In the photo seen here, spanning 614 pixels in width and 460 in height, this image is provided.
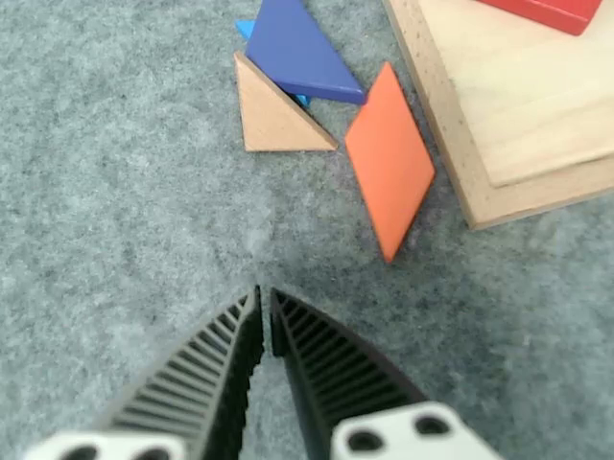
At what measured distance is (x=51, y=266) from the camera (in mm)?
153

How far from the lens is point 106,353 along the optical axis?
14.4cm

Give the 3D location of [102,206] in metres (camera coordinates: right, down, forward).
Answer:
(-0.070, -0.007, 0.157)

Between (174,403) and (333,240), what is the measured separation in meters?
0.077

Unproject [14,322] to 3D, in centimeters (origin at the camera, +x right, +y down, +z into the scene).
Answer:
(-9.6, 3.3, 15.0)

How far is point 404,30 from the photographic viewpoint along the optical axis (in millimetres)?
152

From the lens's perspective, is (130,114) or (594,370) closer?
(594,370)

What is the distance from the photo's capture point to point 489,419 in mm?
126

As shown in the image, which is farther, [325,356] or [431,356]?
[431,356]

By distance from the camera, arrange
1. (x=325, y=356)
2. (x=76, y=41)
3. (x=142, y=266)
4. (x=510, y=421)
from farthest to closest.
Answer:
(x=76, y=41)
(x=142, y=266)
(x=510, y=421)
(x=325, y=356)

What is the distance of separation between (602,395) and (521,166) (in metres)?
0.070

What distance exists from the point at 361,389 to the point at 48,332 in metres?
0.115

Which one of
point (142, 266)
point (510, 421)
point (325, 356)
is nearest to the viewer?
point (325, 356)

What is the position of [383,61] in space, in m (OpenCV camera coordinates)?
(0.032, -0.060, 0.160)

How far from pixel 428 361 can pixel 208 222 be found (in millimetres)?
84

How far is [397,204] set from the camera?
0.137m

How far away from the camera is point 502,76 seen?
0.469 feet

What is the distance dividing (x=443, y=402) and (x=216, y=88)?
0.433ft

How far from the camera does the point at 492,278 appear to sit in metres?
0.135

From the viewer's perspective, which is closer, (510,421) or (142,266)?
(510,421)

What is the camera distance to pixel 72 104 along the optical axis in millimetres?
169

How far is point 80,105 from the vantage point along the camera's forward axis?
0.553 feet

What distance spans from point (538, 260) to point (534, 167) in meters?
0.029
